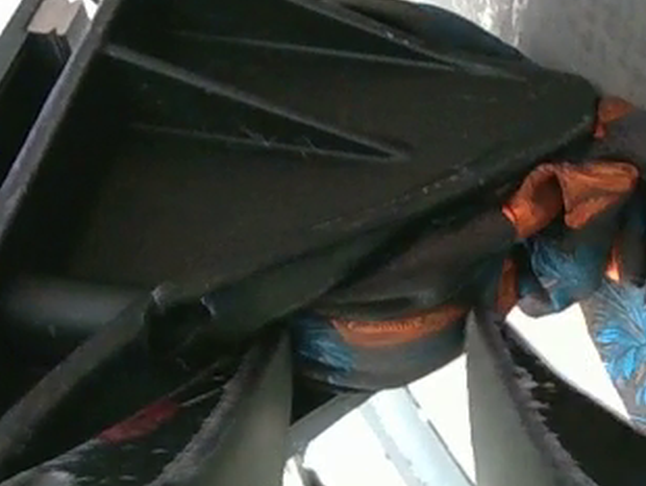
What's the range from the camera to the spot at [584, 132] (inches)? 5.0 in
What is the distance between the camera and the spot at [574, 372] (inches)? 7.9 in
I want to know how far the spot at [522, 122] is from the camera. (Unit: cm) 12.9 cm
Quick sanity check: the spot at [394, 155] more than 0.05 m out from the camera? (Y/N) Y
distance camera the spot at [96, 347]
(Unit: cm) 9.7 cm
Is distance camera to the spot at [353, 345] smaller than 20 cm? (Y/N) Y
